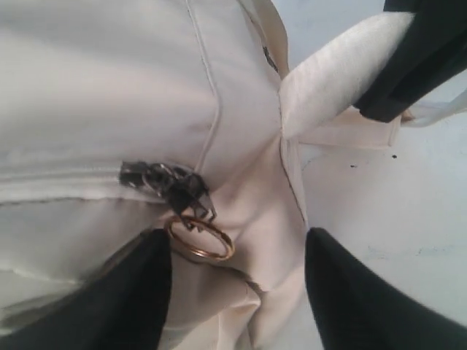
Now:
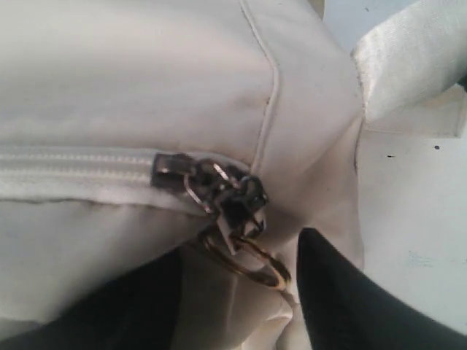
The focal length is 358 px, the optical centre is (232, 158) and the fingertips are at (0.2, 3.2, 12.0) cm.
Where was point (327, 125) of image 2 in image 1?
[253, 142]
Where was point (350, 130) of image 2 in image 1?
[273, 145]
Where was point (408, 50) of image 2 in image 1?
[310, 90]
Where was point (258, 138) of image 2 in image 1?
[201, 151]
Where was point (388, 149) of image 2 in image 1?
[350, 159]
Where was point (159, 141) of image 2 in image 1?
[127, 156]
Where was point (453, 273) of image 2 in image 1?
[407, 264]
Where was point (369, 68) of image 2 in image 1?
[287, 102]
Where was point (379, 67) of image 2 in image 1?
[293, 101]
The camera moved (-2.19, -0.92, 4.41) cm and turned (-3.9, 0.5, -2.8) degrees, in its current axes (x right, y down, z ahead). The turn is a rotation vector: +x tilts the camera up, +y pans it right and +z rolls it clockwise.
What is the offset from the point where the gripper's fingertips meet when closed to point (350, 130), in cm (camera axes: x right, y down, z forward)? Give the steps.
Same point in image 1: (273, 145)
Lens distortion: small
With the camera's turn undone = (273, 145) rotated by (3.9, -0.5, 2.8) degrees = (271, 122)
Parallax in x = 271 - 350 = -79 px
Pixels from centre = 271 - 232 = 39 px
Depth = (focal length * move right - pixels from centre * move ahead) / parallax = (358 * (-2.19) - 39 * 4.41) / (-79) = (-784.02 - 171.99) / (-79) = -956.01 / (-79) = 12.1 cm
Right of the camera = (x - centre x) * depth / focal length = (350 - 232) * 12.1 / 358 = 4.0 cm
Down from the camera = (y - centre y) * depth / focal length = (130 - 158) * 12.1 / 358 = -0.9 cm
From the fingertips = (right, down, depth) - fingertips = (4.0, -0.9, 12.1) - (0.2, 3.2, 12.0) = (3.8, -4.1, 0.1) cm
Between the fingers? no
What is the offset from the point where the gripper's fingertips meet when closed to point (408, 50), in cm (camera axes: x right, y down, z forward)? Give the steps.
Same point in image 1: (310, 90)
Lens distortion: small
With the camera's turn undone = (310, 90) rotated by (3.9, -0.5, 2.8) degrees = (312, 68)
Parallax in x = 312 - 408 = -96 px
Pixels from centre = 312 - 232 = 80 px
Depth = (focal length * move right - pixels from centre * move ahead) / parallax = (358 * (-2.19) - 80 * 4.41) / (-96) = (-784.02 - 352.8) / (-96) = -1136.82 / (-96) = 11.8 cm
Right of the camera = (x - centre x) * depth / focal length = (408 - 232) * 11.8 / 358 = 5.8 cm
Down from the camera = (y - centre y) * depth / focal length = (50 - 158) * 11.8 / 358 = -3.6 cm
From the fingertips = (right, down, depth) - fingertips = (5.8, -3.6, 11.8) - (0.2, 3.2, 12.0) = (5.6, -6.8, -0.2) cm
Between the fingers? no
